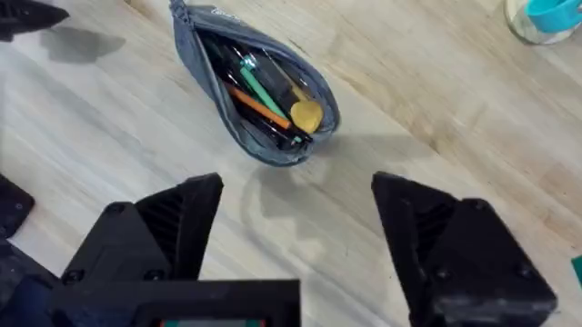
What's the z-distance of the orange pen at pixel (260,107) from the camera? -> 40.1 cm
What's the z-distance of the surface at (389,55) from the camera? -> 43.3 cm
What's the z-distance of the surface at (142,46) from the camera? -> 43.8 cm
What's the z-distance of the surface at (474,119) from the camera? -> 43.6 cm
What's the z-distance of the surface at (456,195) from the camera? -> 44.3 cm
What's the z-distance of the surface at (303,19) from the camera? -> 43.2 cm
